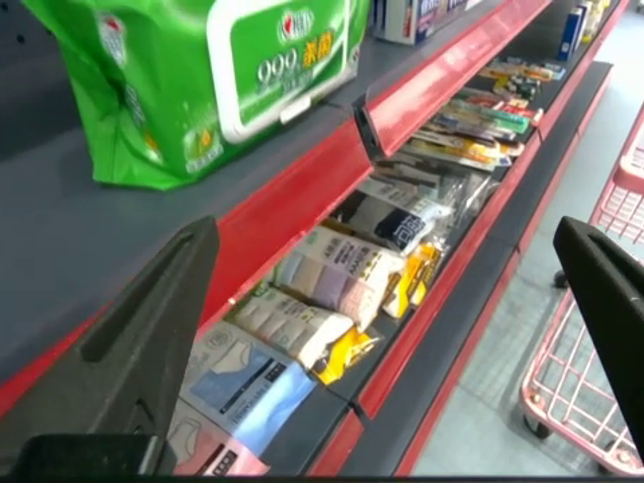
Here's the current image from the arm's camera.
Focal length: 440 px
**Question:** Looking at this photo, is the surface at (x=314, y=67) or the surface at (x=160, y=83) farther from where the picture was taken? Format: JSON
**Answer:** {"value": "surface at (x=314, y=67)"}

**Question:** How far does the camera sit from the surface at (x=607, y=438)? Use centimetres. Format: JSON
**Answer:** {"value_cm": 98.6}

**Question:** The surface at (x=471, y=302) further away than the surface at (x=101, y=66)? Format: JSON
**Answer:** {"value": true}

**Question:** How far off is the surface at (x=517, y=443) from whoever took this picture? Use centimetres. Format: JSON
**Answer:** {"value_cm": 102.9}

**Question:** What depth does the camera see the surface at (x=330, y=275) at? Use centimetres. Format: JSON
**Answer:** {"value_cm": 69.0}

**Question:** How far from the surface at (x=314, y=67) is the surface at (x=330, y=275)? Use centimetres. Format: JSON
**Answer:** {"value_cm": 44.3}

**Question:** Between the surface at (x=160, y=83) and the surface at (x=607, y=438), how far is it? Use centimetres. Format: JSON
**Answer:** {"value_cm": 120.4}

